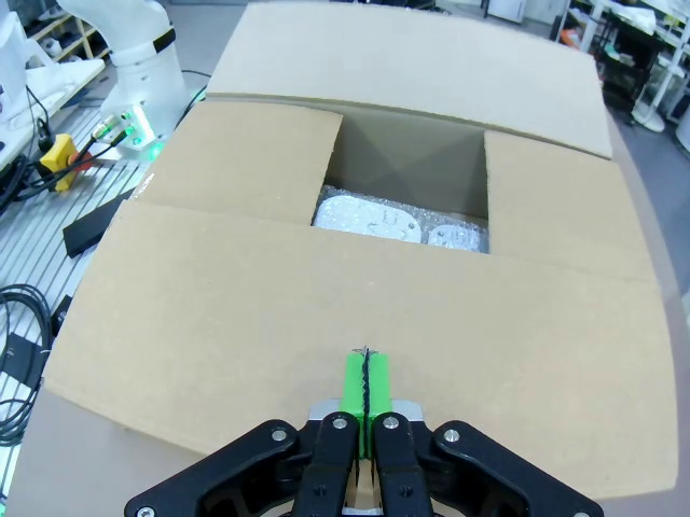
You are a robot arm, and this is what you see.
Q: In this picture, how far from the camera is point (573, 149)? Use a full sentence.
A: Point (573, 149) lies at roughly 26.1cm from the camera.
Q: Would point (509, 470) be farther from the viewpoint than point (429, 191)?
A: No.
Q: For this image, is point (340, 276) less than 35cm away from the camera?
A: Yes.
